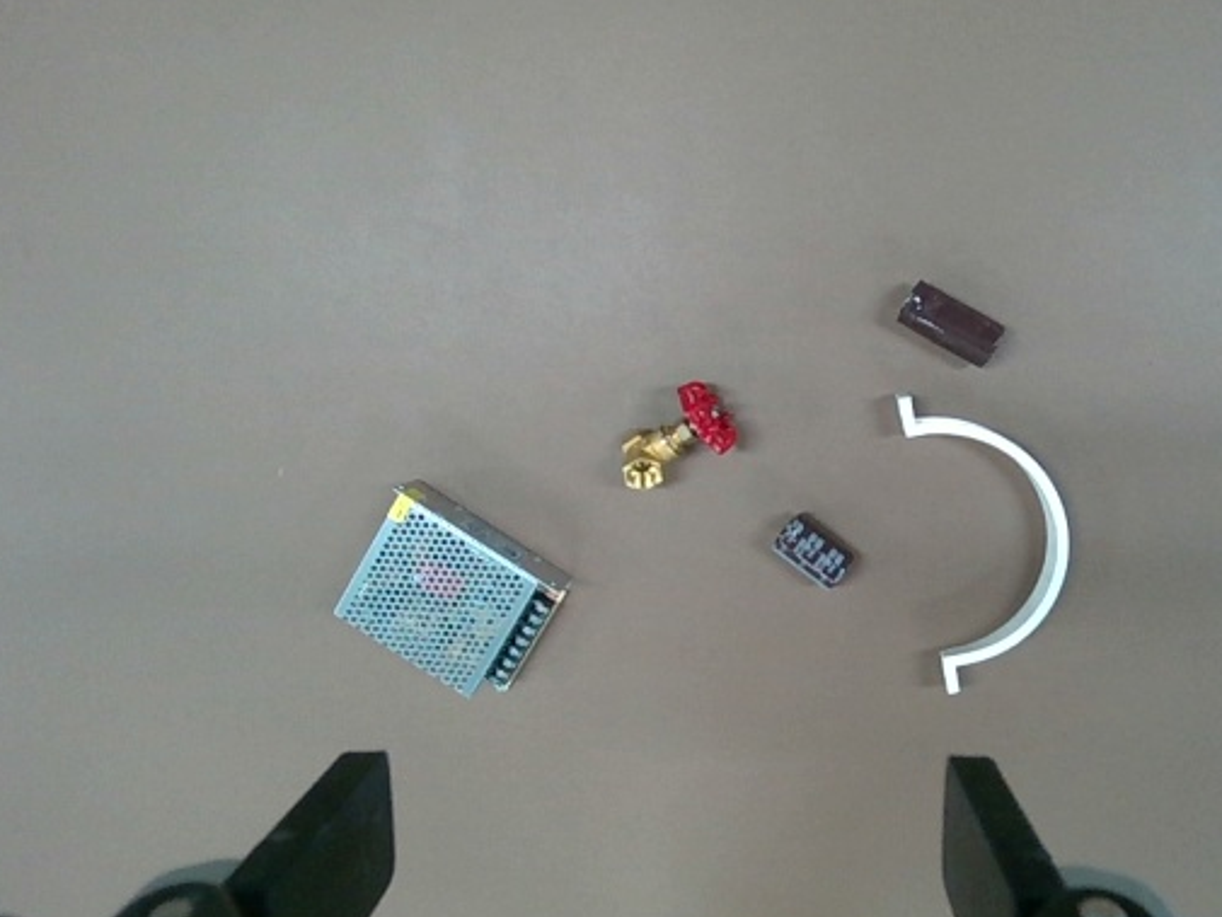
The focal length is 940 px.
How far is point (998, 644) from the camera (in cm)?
60.9
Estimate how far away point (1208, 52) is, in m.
0.57
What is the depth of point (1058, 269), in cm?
59.5
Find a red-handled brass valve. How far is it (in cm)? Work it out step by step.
Pixel: (652, 448)
Edges: (624, 459), (724, 409)
Span in pixels = sqrt((724 - 624)^2 + (459 - 409)^2) = 112 px
True span: about 7.4 cm
Depth = focal length * true span / span in pixels = 940 * 7.4 / 112 = 62.1 cm
